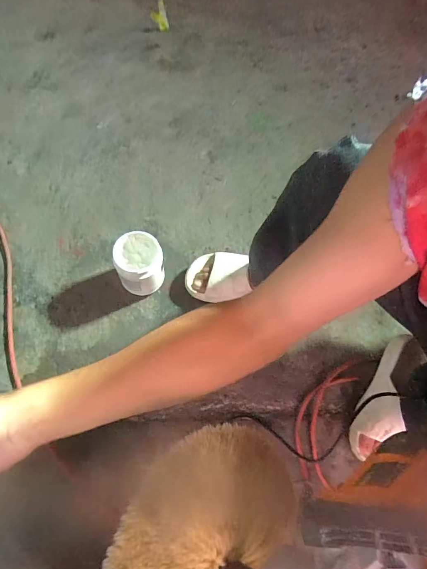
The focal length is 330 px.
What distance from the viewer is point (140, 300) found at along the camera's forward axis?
746 mm

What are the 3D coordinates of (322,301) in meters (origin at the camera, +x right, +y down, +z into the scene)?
(0.097, 0.016, 0.291)

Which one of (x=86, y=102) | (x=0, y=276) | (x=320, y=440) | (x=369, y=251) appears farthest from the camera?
(x=86, y=102)

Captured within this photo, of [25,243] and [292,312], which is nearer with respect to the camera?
[292,312]

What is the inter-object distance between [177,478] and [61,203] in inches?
29.87

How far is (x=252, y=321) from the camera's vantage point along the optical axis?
31.5 centimetres

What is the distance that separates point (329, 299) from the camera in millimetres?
289

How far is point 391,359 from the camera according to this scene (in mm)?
688

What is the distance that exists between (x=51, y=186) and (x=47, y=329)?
1.206 feet

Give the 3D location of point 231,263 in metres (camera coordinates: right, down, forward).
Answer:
(0.041, -0.047, 0.760)

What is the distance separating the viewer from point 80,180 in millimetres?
846

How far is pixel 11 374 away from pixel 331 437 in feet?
2.254

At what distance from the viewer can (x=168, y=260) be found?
2.590 feet

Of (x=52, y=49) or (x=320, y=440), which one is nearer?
(x=320, y=440)

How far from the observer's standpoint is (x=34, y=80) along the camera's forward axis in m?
0.894

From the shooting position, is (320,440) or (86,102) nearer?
(320,440)

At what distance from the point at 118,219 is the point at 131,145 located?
0.685 ft

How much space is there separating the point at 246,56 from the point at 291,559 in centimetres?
107.8

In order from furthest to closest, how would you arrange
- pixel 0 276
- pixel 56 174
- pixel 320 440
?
pixel 56 174
pixel 0 276
pixel 320 440

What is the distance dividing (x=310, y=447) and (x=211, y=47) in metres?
1.186

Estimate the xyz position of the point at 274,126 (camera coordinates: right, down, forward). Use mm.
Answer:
(175, -452, 950)

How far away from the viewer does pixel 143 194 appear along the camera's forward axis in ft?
2.731

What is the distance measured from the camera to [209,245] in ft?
2.667
